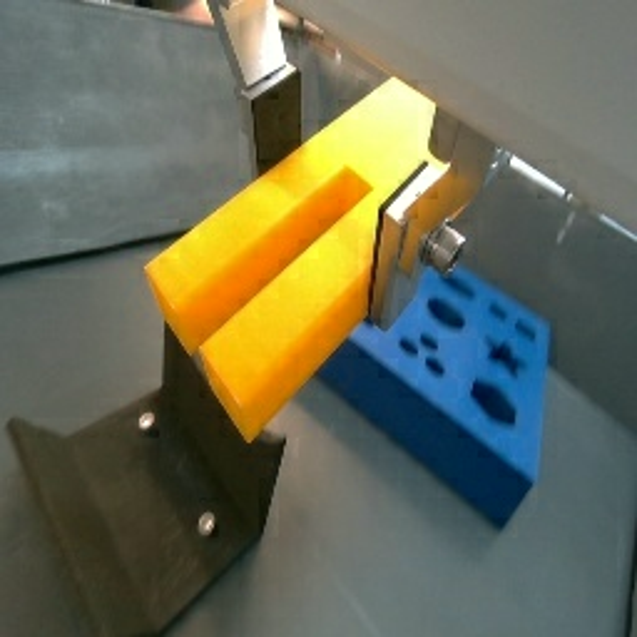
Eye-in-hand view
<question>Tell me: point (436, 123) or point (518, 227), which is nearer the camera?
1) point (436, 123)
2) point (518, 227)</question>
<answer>1</answer>
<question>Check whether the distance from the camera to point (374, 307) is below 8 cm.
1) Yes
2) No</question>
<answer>2</answer>
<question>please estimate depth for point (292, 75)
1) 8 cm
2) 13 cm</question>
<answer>2</answer>
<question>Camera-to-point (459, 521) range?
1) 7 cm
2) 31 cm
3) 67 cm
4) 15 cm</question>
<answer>2</answer>
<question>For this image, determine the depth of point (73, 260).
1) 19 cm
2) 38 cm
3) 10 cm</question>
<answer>2</answer>
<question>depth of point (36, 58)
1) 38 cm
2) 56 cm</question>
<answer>1</answer>
